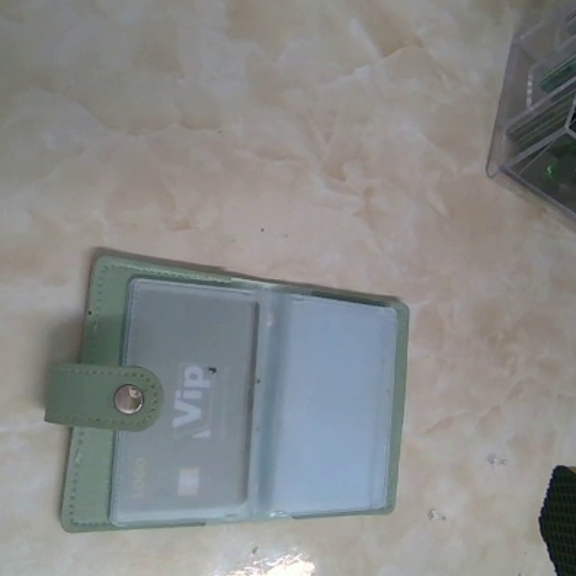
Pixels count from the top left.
<question>Suppose the picture is rotated 270 degrees counterclockwise. Is the pale grey card at pixel (186,416) then in the bottom or top half?
A: top B: bottom</question>
<answer>A</answer>
<question>If this photo were printed on thin paper and viewed from the back against a light, which side would the box at pixel (533,147) be on, right or left?
A: left B: right</question>
<answer>A</answer>
